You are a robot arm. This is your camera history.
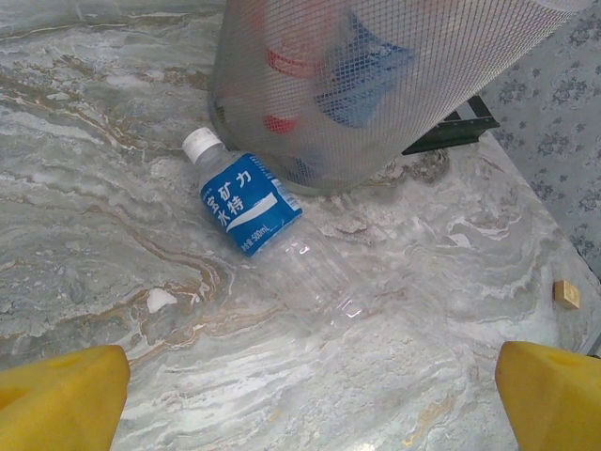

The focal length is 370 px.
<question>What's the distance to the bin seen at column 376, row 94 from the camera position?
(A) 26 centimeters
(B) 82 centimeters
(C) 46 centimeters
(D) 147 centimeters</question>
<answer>(A) 26 centimeters</answer>
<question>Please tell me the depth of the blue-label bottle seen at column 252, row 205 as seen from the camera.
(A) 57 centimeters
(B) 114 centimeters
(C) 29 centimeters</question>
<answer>(C) 29 centimeters</answer>
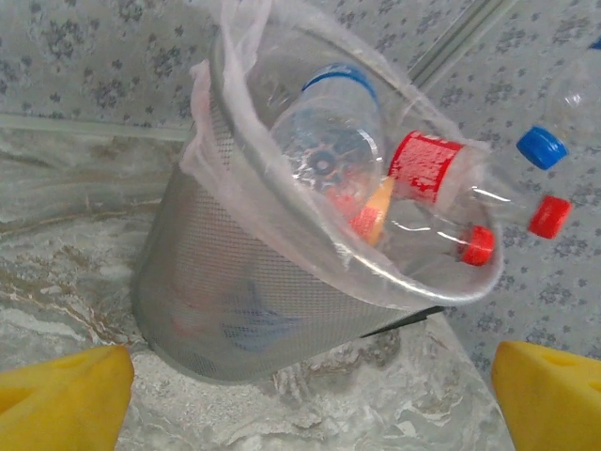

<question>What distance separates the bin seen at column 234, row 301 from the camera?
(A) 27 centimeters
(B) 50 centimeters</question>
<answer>(A) 27 centimeters</answer>
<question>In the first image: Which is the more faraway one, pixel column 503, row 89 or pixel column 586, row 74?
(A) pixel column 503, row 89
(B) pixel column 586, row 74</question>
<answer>(A) pixel column 503, row 89</answer>
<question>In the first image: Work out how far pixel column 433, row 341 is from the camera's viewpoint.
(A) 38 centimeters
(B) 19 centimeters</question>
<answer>(A) 38 centimeters</answer>
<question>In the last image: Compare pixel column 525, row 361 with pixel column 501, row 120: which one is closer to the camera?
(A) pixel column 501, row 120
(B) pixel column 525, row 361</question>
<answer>(B) pixel column 525, row 361</answer>
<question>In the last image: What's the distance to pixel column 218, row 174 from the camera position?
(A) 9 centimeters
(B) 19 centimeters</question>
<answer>(B) 19 centimeters</answer>
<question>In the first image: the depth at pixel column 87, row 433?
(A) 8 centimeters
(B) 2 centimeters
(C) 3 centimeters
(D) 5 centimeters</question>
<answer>(A) 8 centimeters</answer>
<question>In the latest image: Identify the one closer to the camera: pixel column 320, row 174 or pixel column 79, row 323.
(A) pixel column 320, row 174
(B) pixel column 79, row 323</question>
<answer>(A) pixel column 320, row 174</answer>
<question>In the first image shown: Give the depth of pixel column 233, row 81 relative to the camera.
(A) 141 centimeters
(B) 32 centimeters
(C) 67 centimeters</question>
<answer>(B) 32 centimeters</answer>
